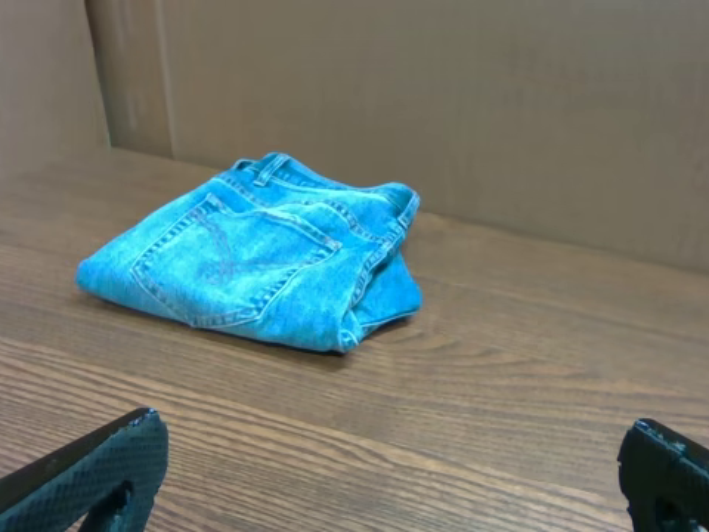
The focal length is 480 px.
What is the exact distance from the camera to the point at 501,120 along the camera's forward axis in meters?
0.534

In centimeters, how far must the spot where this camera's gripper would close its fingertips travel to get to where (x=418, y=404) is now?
24.8

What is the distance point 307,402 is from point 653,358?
300mm

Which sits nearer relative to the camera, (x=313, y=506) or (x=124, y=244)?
(x=313, y=506)

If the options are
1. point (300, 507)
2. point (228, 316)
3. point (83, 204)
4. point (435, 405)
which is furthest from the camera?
point (83, 204)

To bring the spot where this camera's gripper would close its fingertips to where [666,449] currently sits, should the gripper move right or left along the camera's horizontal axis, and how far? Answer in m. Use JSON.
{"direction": "right", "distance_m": 0.045}

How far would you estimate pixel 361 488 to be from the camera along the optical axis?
0.894 ft

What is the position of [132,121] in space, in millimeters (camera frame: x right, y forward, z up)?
(-309, 699, 202)

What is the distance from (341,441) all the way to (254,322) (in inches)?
4.24

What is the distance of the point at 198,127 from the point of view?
66.8 centimetres

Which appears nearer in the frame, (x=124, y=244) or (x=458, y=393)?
(x=458, y=393)

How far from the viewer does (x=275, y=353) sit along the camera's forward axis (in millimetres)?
365

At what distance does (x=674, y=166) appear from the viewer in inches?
19.69

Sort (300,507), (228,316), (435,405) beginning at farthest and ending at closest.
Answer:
(228,316) > (435,405) > (300,507)

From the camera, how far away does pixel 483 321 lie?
423 mm

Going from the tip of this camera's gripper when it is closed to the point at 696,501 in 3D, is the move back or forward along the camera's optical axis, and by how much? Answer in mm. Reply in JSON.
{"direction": "back", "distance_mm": 26}

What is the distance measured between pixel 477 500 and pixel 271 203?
0.328 m

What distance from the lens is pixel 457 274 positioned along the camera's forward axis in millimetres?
493

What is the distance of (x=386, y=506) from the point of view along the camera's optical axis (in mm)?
264

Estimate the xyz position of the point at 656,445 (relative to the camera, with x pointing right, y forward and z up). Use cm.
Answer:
(5.3, 7.9, -3.2)

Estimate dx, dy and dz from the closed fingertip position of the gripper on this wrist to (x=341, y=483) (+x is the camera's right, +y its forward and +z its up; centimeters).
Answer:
(-1.5, 18.0, -9.1)

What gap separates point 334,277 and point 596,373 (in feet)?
0.741

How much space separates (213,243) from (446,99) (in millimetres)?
310

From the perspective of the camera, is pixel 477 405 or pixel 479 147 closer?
pixel 477 405

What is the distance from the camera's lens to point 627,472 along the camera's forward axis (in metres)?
0.090

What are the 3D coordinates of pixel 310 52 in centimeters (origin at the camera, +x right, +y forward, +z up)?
(-5.0, 56.4, 24.8)

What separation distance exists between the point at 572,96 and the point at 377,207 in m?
0.248
